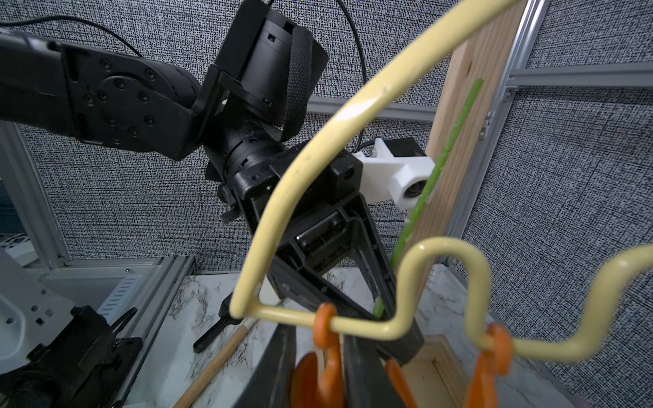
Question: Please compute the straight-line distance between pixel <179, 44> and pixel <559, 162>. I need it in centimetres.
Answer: Around 77.3 centimetres

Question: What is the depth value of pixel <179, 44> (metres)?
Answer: Around 0.442 metres

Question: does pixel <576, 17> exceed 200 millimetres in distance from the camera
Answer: Yes

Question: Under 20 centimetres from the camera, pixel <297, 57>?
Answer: Yes

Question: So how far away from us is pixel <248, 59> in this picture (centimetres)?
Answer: Around 15.5 centimetres

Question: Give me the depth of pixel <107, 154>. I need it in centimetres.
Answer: Around 49.7 centimetres

